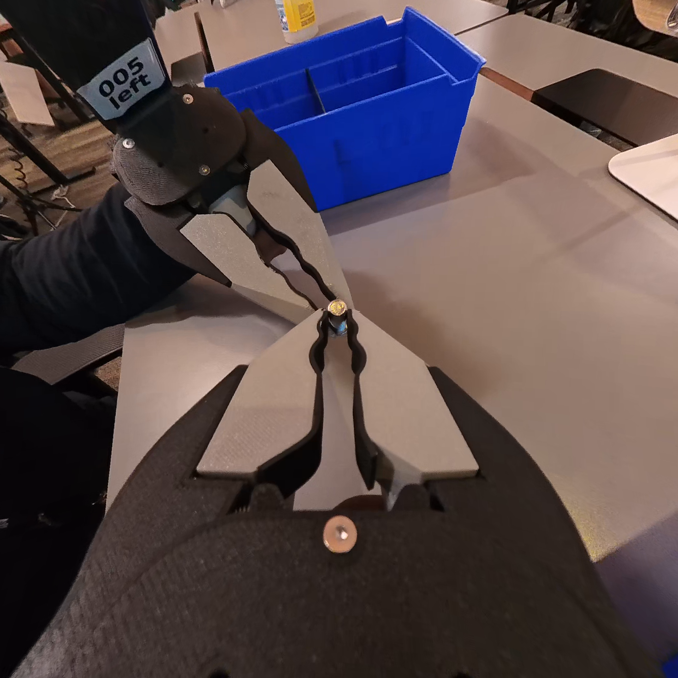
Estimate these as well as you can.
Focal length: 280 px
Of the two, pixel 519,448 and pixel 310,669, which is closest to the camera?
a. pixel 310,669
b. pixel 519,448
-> a
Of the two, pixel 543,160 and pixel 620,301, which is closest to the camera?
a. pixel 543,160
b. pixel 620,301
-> b
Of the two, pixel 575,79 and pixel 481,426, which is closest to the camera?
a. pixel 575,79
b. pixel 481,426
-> b
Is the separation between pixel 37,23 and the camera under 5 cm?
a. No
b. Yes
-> a
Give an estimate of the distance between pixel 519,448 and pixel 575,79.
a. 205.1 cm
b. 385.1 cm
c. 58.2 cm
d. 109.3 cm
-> c
